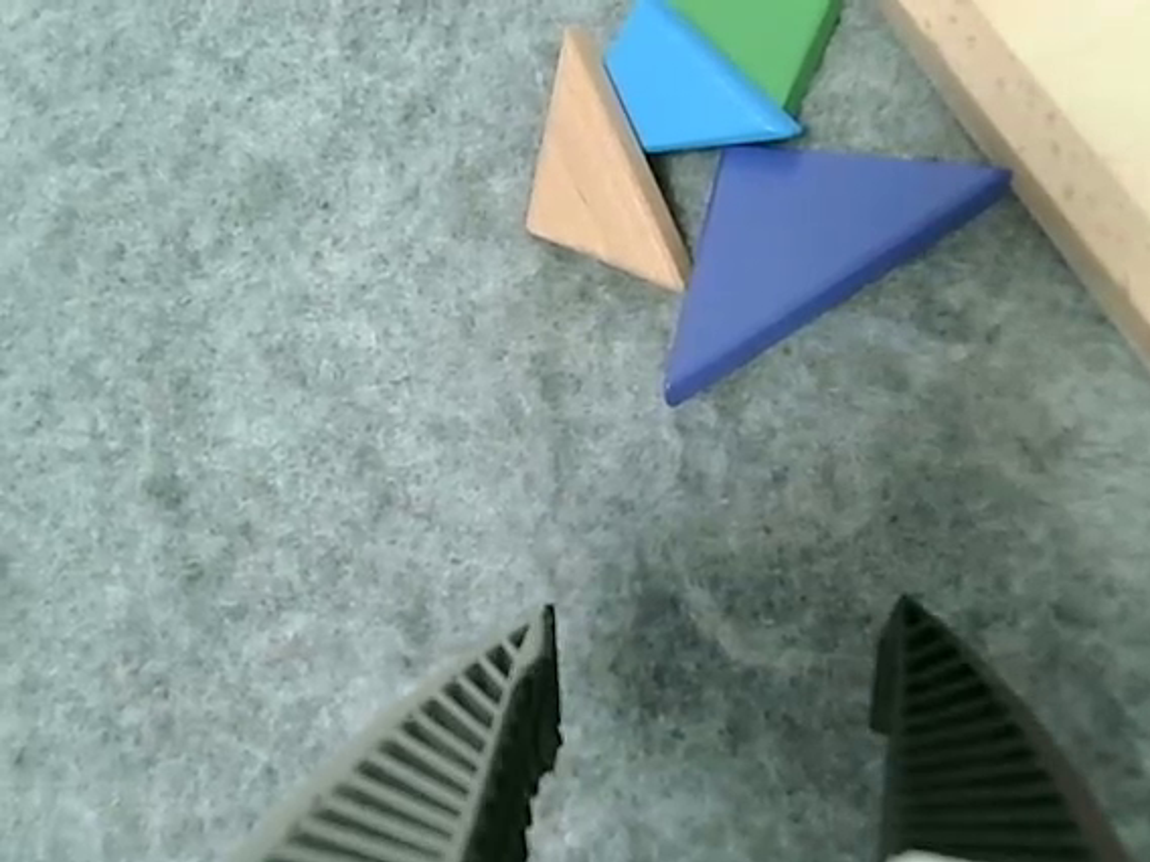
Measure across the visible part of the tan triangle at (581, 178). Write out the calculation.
True size ~ 1.9 cm
Endpoints: (531, 201), (640, 153)
Apparent size = sqrt((640 - 531)**2 + (201 - 153)**2) = 119 px
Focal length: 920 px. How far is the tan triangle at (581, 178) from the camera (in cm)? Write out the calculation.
Distance = focal length * true size / apparent size = 920 * 1.9 / 119 = 14.7 cm
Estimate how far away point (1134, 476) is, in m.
0.12
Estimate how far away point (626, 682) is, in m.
0.13
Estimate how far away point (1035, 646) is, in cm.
12.2
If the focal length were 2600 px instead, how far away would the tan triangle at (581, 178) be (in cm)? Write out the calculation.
Distance = focal length * true size / apparent size = 2600 * 1.9 / 119 = 41.5 cm
